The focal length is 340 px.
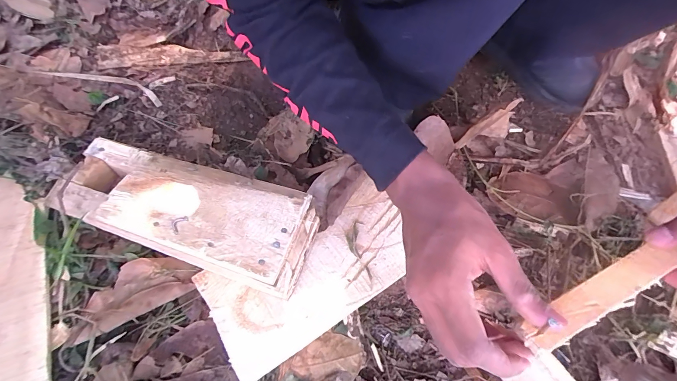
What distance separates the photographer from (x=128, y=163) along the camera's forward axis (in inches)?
14.38

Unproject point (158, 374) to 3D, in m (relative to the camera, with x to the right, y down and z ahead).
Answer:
(-0.165, 0.169, 0.313)

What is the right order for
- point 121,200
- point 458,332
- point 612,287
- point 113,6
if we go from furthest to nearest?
point 113,6 → point 121,200 → point 612,287 → point 458,332

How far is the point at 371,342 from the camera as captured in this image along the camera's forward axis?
34.2cm

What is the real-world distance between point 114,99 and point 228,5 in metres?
0.28

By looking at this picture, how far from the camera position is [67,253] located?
13.17 inches

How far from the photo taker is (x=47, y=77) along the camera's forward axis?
0.47 meters

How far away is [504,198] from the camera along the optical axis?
0.42 metres

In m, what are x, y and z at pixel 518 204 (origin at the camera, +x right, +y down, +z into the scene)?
(0.220, 0.017, 0.416)

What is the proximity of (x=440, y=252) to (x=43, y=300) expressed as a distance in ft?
1.21

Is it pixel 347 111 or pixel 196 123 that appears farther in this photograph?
pixel 196 123

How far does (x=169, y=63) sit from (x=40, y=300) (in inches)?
13.63

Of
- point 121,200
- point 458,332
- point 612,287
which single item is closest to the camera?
point 458,332

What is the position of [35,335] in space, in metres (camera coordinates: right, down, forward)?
(-0.276, 0.132, 0.311)

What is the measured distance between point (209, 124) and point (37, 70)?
0.26 meters

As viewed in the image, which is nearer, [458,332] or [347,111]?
[458,332]

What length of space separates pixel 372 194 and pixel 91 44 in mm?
482

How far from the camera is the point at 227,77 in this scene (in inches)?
20.03

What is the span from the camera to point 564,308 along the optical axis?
0.23 metres

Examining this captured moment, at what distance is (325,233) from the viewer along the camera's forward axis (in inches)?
14.93

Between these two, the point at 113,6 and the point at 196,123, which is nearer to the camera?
the point at 196,123

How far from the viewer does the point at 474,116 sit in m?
0.49

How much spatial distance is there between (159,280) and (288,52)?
26.2cm
